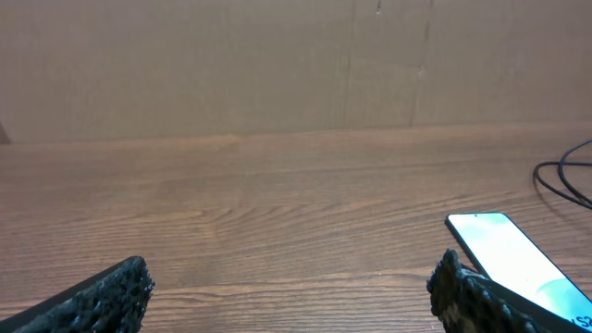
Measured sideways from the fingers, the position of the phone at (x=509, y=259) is 0.220 m to the right.
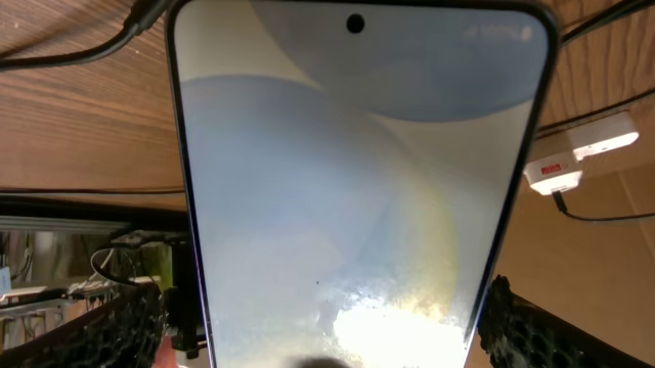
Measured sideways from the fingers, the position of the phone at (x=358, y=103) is 0.007 m to the right.
